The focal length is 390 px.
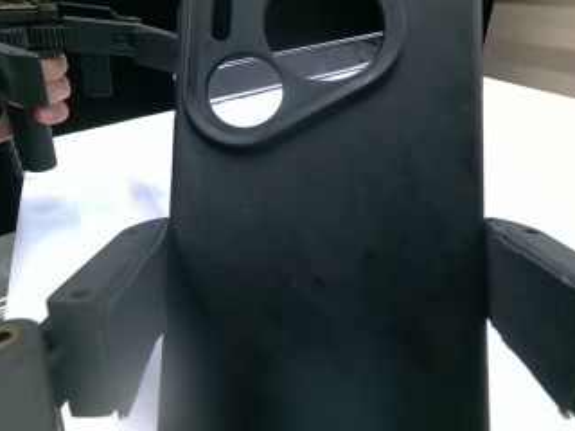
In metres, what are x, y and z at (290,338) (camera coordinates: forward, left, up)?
(0.079, -0.001, -0.025)

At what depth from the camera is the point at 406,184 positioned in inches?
3.19

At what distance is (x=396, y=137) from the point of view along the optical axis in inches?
3.19

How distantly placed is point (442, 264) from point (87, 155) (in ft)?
1.355

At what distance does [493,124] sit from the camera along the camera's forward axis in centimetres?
38.1

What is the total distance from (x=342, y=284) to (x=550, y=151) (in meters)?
0.333

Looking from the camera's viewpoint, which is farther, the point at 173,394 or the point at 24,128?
the point at 24,128

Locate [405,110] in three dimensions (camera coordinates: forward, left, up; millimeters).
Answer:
(82, -25, 22)

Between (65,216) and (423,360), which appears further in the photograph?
(65,216)

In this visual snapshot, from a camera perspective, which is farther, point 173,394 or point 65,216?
point 65,216

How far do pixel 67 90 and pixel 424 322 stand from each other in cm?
27.6

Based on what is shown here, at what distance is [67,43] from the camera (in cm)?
24.0

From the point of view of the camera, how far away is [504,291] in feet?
0.264

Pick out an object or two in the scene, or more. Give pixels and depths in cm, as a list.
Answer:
- case (322,252): 8.0 cm

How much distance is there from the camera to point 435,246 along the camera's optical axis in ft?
0.267

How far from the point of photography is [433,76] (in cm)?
8.3

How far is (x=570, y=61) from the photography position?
1328mm

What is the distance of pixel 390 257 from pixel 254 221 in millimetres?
29
